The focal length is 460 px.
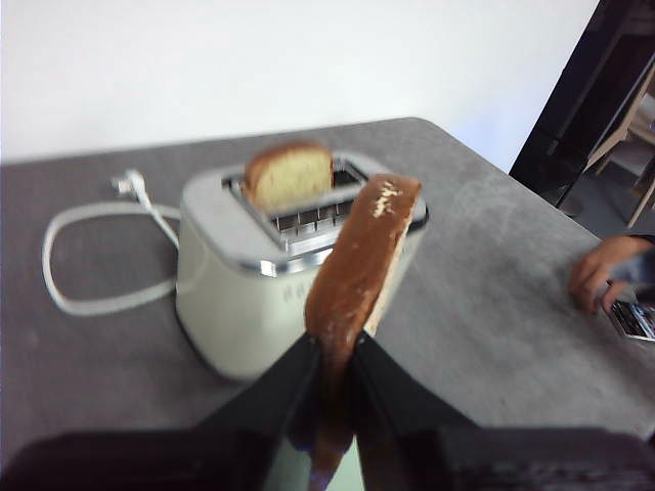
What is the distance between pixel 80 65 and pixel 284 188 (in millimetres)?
418

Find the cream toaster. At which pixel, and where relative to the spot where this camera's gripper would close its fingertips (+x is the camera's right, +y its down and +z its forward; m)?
(246, 298), offset (-0.077, 0.019, 0.269)

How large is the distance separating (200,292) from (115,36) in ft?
1.466

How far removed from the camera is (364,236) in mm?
123

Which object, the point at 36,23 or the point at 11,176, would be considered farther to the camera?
the point at 11,176

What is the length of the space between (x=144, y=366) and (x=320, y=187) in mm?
264

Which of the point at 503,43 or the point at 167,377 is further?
the point at 503,43

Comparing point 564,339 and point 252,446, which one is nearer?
point 252,446

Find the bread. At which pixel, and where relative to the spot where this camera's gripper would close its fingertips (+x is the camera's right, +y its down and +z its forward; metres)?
(358, 267), offset (0.006, -0.021, -0.016)

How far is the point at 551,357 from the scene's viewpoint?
2.103 feet

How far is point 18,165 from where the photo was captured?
688 mm

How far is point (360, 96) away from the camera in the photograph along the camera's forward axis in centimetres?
104.9

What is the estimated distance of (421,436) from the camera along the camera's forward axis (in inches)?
2.56

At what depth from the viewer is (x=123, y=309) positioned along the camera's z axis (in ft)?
1.757

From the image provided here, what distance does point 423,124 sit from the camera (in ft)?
3.879

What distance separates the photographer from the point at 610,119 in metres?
2.606

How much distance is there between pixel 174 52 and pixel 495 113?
1.053m

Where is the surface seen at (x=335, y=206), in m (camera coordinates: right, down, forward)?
(0.000, -0.041, 0.482)

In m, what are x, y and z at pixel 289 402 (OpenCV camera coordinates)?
(-0.009, 0.030, 0.088)
